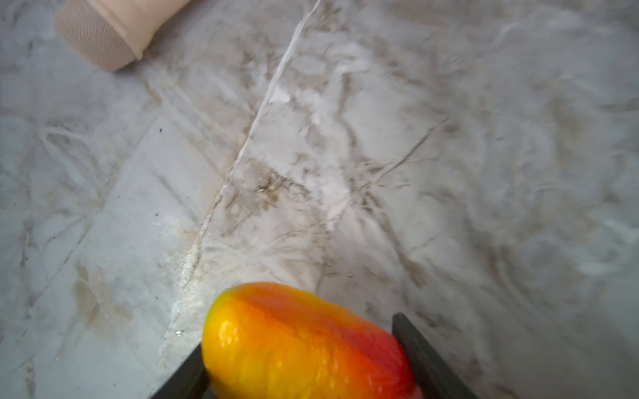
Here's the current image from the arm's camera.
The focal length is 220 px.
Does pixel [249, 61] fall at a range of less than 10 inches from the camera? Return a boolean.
true
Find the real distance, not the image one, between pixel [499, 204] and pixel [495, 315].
about 3.1 inches
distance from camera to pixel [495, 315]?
about 6.4 inches
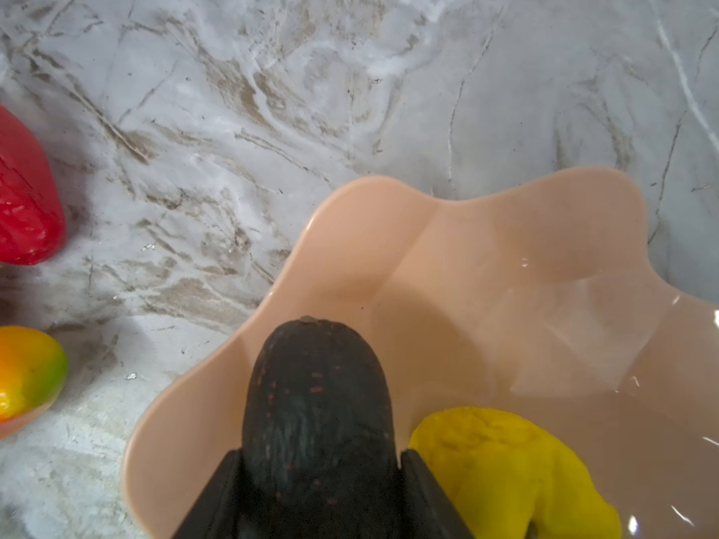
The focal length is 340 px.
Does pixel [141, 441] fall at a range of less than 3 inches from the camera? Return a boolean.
false
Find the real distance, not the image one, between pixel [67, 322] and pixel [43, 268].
about 1.1 inches
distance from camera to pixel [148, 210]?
about 6.2 inches
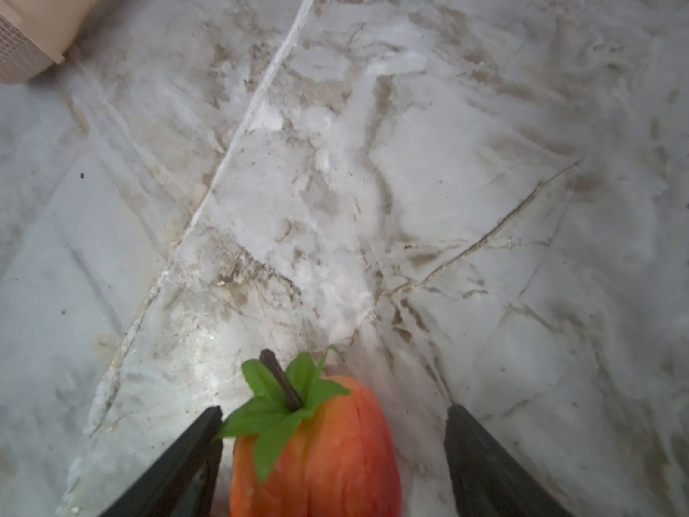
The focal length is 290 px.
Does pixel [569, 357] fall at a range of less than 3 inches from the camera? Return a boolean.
false
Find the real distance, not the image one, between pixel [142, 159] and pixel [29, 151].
about 2.8 inches
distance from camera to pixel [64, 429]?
about 5.1 inches
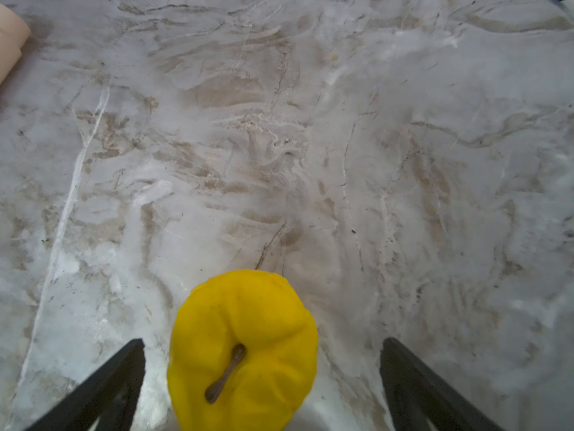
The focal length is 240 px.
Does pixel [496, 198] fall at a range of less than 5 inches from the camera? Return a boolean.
false
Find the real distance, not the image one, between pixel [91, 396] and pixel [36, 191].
about 6.9 inches
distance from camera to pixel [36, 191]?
about 6.3 inches
